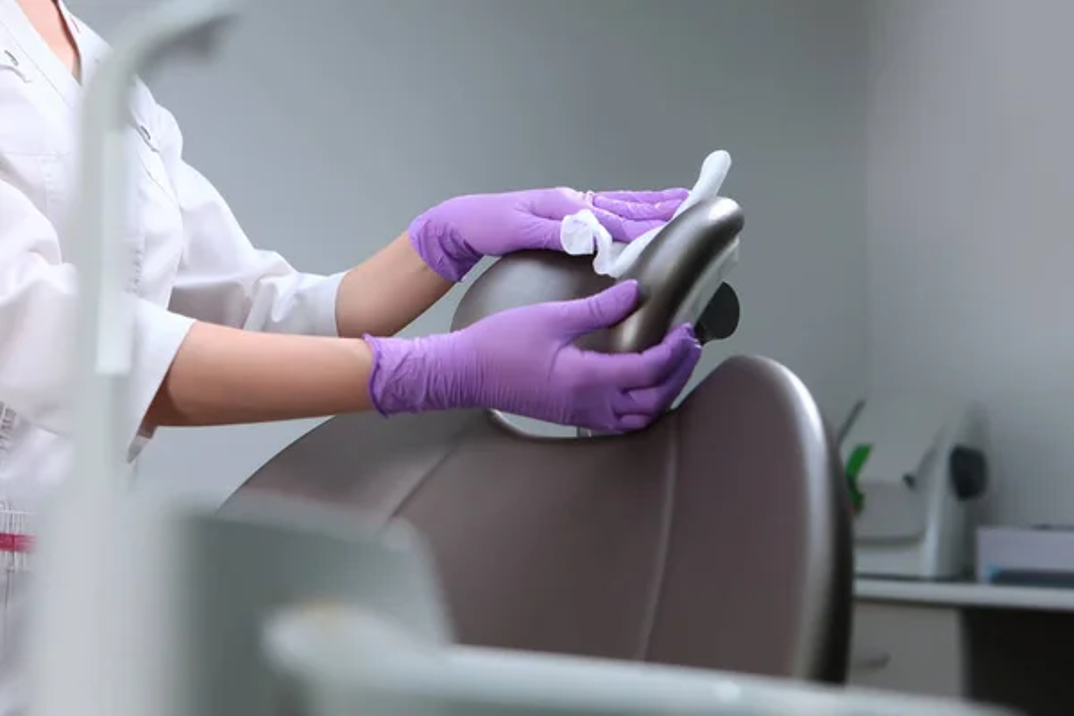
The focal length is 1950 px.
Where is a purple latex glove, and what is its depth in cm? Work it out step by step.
Location: (537, 367)
Edges: (373, 371), (695, 364)
Size in pixels = sqrt((695 - 373)**2 + (371 - 364)**2) = 322 px
True size ~ 22.3 cm
Distance from the camera = focal length * true size / size in pixels = 1950 * 22.3 / 322 = 135.0 cm
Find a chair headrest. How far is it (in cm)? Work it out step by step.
Location: (656, 272)
Edges: (459, 305), (734, 262)
Size in pixels = sqrt((734 - 459)**2 + (305 - 262)**2) = 278 px
True size ~ 19.1 cm
Distance from the camera = focal length * true size / size in pixels = 1950 * 19.1 / 278 = 134.0 cm
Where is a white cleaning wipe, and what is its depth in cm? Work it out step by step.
Location: (627, 253)
Edges: (571, 255), (729, 170)
Size in pixels = sqrt((729 - 571)**2 + (255 - 170)**2) = 179 px
True size ~ 12.8 cm
Distance from the camera = focal length * true size / size in pixels = 1950 * 12.8 / 179 = 139.4 cm
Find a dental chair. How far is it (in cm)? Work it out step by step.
Location: (618, 505)
Edges: (290, 446), (849, 532)
Size in pixels = sqrt((849 - 290)**2 + (532 - 446)**2) = 566 px
True size ~ 36.4 cm
Distance from the camera = focal length * true size / size in pixels = 1950 * 36.4 / 566 = 125.4 cm
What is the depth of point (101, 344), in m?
0.775
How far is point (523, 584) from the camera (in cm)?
127.8
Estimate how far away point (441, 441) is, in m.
1.407
